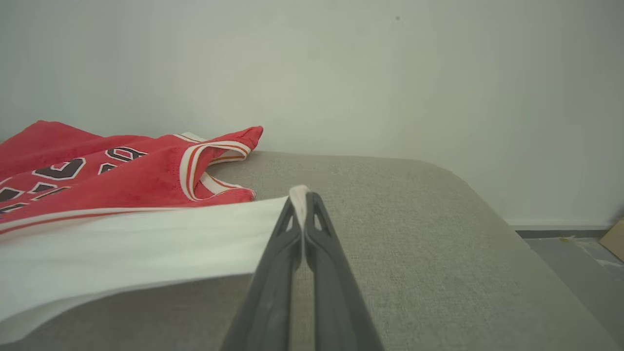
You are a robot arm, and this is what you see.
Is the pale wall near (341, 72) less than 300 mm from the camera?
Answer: no
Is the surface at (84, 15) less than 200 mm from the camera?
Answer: no
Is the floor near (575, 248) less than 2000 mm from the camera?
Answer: yes
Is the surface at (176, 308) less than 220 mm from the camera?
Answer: yes
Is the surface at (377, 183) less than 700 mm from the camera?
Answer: yes
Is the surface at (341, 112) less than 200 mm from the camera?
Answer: no
